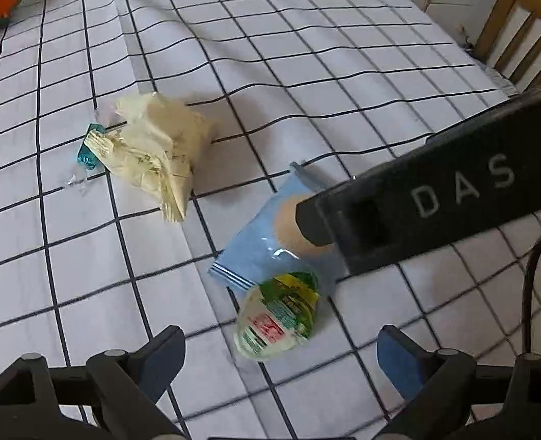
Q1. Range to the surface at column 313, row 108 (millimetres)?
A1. 272 mm

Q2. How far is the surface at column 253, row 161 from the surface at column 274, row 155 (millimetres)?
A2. 14 mm

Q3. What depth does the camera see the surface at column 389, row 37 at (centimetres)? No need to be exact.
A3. 34 cm

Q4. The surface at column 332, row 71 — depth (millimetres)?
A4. 300 mm

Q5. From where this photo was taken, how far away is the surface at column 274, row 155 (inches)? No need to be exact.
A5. 10 in

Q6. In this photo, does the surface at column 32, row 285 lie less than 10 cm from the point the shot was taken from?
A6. No

